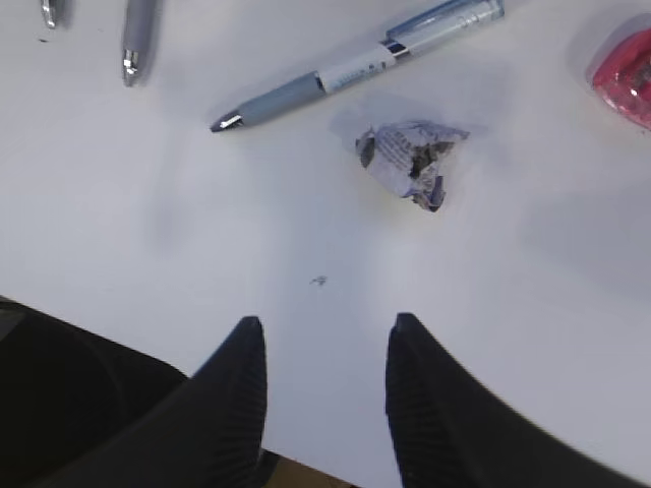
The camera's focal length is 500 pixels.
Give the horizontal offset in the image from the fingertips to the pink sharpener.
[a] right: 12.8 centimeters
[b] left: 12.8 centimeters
a
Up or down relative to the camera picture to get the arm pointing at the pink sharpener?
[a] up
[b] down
a
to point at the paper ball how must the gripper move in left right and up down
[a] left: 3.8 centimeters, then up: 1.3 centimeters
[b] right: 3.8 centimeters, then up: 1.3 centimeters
b
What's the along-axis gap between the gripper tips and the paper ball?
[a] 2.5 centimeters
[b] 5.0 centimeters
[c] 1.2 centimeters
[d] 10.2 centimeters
d
